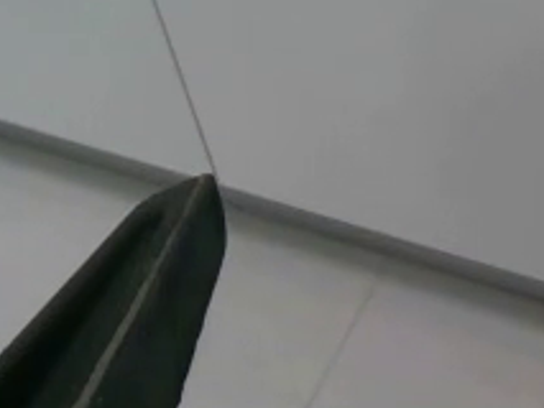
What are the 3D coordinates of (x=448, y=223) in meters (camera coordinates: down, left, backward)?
(0.016, -0.152, -0.705)

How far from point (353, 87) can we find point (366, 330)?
0.276m

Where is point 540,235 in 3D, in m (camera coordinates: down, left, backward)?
(0.026, -0.219, -0.657)

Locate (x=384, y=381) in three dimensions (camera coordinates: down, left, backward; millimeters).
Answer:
(167, -106, -779)

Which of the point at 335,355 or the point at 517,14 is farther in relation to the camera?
the point at 335,355

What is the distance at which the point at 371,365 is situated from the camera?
79.3 cm

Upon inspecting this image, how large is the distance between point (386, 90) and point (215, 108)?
0.582ft

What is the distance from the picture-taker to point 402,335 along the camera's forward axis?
0.806 meters

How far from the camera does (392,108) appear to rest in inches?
25.17

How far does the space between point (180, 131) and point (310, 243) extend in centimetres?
18.6

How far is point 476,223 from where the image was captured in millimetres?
688

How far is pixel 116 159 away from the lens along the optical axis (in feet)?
3.219

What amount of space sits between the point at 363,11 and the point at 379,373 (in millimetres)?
359

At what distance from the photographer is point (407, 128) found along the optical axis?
647mm

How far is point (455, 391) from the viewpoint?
758 mm

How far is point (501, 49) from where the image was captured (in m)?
0.545

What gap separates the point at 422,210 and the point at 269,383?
22.8 centimetres

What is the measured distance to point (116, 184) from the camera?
3.238ft

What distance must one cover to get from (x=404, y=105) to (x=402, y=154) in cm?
5.5
